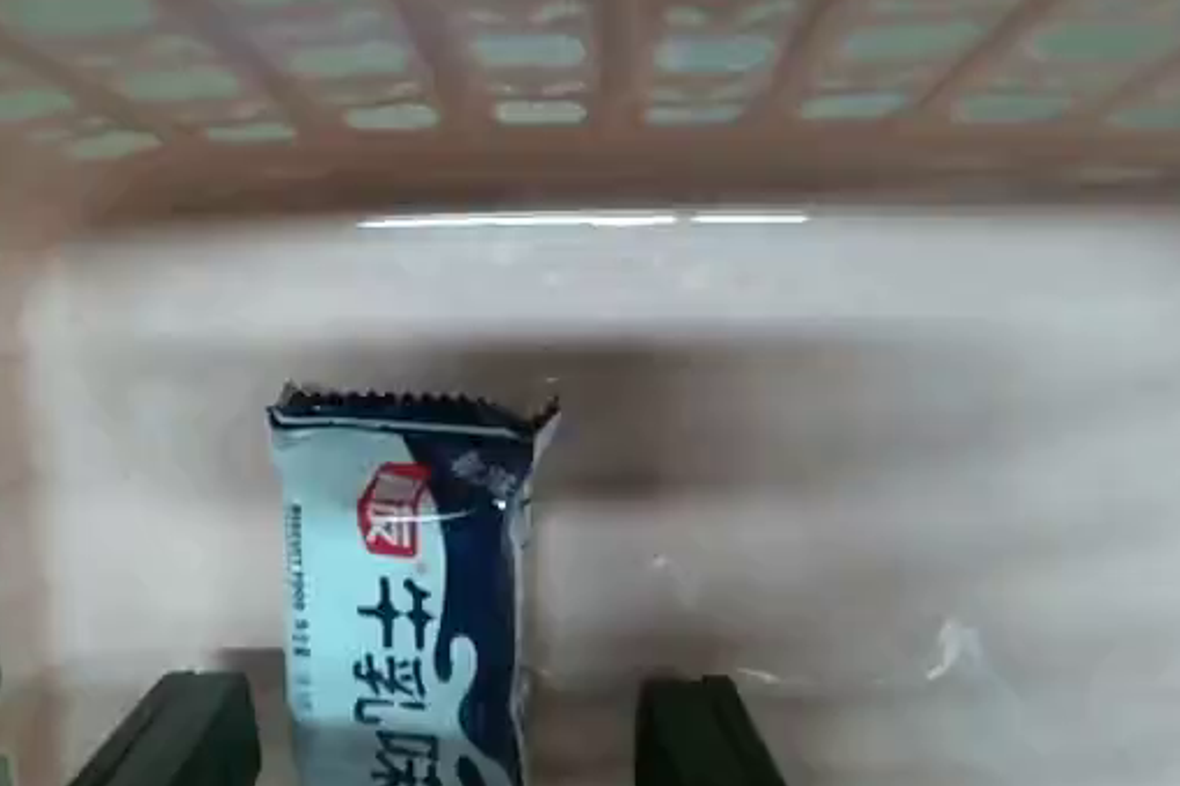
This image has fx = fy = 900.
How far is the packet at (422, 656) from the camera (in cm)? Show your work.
Actual size ≈ 3.9 cm
Edge pixels: (287, 651), (519, 661)
Size in the image = √((519 - 287)² + (661 - 651)²) = 232 px
Depth = focal length × actual size / size in the image = 900 × 3.9 / 232 = 15.1 cm
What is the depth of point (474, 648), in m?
0.146
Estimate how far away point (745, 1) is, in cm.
9.2
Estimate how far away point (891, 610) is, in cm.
16.0
